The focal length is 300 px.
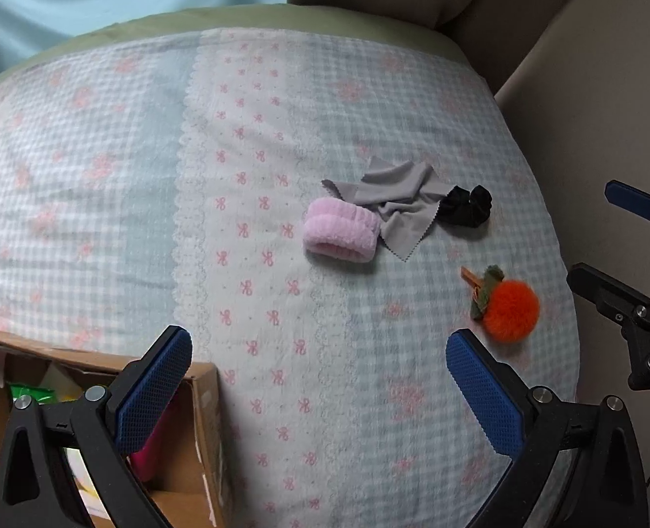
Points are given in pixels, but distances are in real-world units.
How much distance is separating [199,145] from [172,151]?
0.03 m

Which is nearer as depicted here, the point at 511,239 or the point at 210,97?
the point at 210,97

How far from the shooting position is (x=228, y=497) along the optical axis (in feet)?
0.70

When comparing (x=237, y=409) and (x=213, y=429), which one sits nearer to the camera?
(x=213, y=429)

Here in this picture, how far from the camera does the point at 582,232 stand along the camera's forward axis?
1.480 ft

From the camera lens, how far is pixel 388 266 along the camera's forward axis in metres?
0.33

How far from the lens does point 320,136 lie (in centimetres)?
35.1

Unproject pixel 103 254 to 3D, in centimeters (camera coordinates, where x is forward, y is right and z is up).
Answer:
(27.3, -24.7, 0.7)

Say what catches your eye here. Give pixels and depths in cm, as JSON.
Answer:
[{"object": "cardboard box", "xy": [207, 440], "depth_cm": 17.8}]

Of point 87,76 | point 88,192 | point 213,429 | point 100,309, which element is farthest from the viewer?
point 87,76

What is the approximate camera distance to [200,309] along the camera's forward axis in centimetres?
28.4

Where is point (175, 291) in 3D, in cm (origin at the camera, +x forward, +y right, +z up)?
(28.3, -15.2, -2.9)

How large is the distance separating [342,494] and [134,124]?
0.51 m

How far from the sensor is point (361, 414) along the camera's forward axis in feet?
0.93

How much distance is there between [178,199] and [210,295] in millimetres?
113

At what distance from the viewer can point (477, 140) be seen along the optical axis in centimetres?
39.5

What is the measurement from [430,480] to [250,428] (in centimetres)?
21.2

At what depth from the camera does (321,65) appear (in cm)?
38.2
